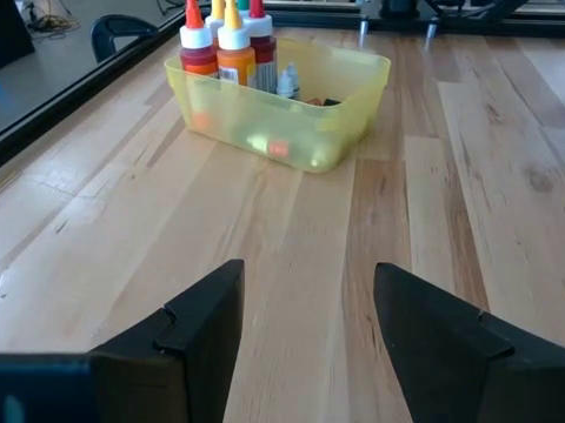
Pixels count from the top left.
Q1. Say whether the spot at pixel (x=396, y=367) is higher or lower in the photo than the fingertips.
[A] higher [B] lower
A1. [B]

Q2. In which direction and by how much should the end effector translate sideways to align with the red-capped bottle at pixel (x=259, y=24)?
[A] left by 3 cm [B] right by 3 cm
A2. [A]

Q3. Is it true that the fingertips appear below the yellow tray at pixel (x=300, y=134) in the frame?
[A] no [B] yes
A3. [B]

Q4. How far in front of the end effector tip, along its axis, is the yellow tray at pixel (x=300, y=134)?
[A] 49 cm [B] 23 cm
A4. [B]

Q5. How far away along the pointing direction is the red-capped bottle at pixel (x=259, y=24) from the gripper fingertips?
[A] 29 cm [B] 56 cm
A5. [A]

